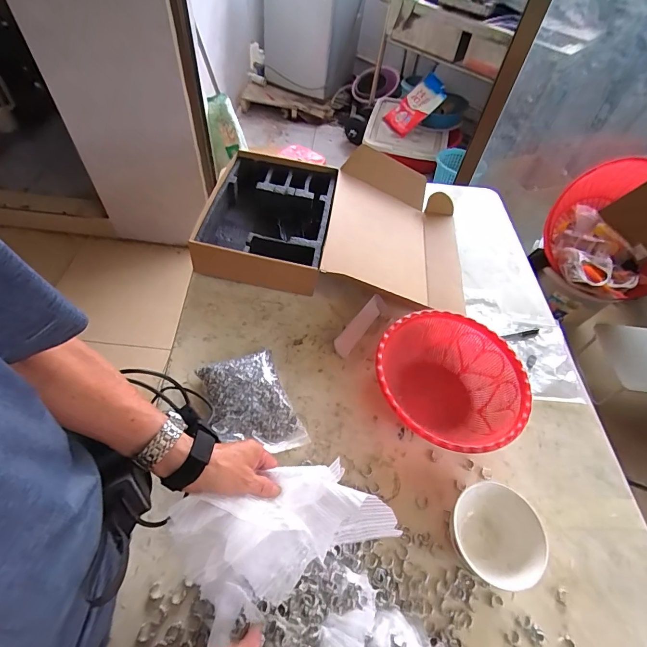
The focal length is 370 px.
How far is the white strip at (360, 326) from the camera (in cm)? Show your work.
Opposite edges: (382, 299), (336, 353)
True span ~ 13.9 cm
Span in the image = sqrt((382 - 336)**2 + (353 - 299)**2) = 71 px
Depth = focal length * true span / span in the image = 370 * 13.9 / 71 = 72.4 cm
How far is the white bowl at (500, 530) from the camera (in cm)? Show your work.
Opposite edges: (499, 483), (499, 589)
True span ~ 15.1 cm
Span in the image = 589 - 483 = 106 px
Depth = focal length * true span / span in the image = 370 * 15.1 / 106 = 52.7 cm
